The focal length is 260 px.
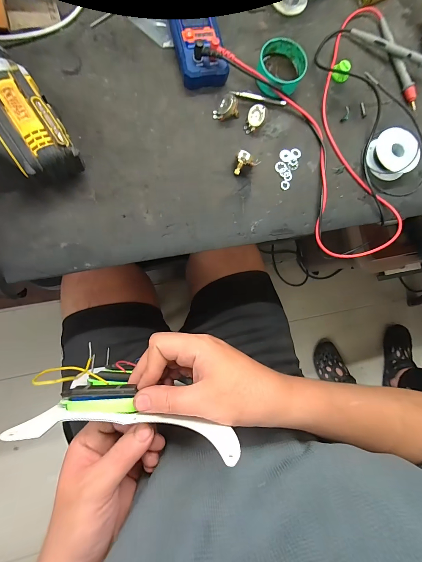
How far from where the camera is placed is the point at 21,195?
0.958ft

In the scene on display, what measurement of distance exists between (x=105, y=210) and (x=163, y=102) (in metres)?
0.158

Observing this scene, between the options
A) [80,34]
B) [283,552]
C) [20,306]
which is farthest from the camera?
[20,306]

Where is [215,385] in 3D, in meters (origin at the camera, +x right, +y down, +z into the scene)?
(0.004, 0.093, 0.230)

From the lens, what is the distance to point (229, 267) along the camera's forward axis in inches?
19.12

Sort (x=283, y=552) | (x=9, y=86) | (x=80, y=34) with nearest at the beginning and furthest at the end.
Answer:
1. (x=283, y=552)
2. (x=9, y=86)
3. (x=80, y=34)

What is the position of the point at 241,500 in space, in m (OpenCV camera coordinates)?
(0.027, 0.191, 0.225)

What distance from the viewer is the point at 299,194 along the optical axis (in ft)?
1.119

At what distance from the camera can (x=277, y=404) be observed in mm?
239

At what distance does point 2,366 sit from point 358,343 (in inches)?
59.45

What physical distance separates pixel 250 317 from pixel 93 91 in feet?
1.269

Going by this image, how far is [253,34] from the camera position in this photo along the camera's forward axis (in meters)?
0.355

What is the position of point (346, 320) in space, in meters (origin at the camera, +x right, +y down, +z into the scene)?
(0.618, 0.183, 1.183)

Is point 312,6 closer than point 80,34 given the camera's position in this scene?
No

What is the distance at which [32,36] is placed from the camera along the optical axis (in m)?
0.310

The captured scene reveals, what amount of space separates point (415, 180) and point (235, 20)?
1.085ft

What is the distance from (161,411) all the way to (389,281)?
4.280 ft

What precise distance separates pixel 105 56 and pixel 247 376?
412 millimetres

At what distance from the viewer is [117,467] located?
0.226 metres

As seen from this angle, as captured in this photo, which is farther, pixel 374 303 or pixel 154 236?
pixel 374 303

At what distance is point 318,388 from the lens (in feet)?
0.854

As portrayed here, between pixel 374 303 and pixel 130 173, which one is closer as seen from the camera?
pixel 130 173

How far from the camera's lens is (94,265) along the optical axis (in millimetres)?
300
